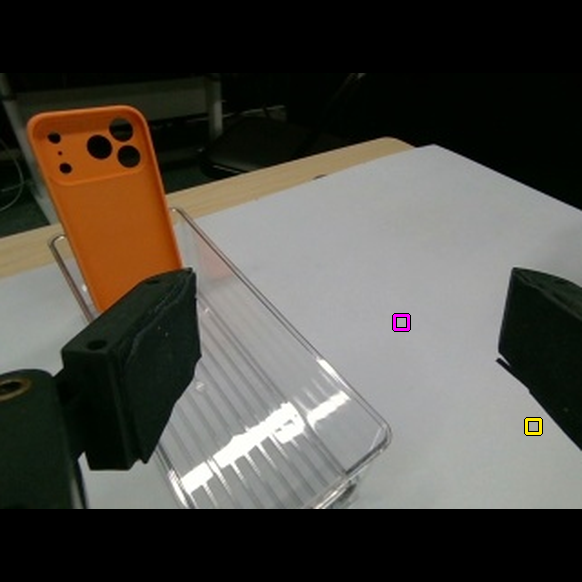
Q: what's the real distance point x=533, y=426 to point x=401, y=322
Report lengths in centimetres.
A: 13.4 cm
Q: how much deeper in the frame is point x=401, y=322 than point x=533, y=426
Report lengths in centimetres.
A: 7.3 cm
